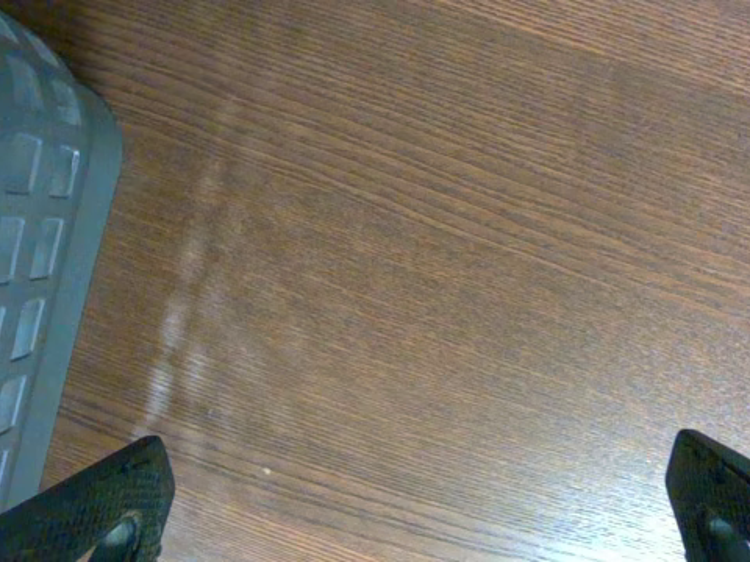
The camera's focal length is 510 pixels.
Where does the grey perforated plastic basket at 21,135 sit relative to the end effector, in its frame, along all three axes? Report lengths in m. Answer: Left 0.146 metres, then up 0.040 metres, then forward 0.117 metres.
